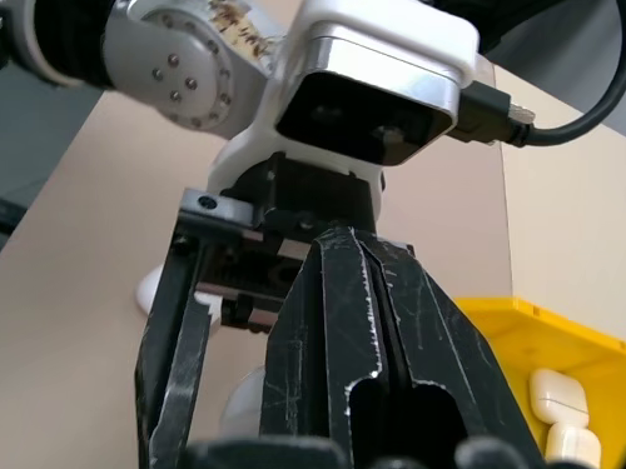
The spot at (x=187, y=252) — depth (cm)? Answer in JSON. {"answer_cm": 14.6}
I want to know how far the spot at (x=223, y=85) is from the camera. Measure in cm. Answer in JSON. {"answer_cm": 20.9}
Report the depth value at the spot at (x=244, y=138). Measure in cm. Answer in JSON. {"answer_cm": 16.6}
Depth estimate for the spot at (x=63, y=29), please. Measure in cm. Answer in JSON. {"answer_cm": 22.0}
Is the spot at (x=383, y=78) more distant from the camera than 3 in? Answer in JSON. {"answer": true}
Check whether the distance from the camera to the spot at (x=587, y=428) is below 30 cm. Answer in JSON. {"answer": false}
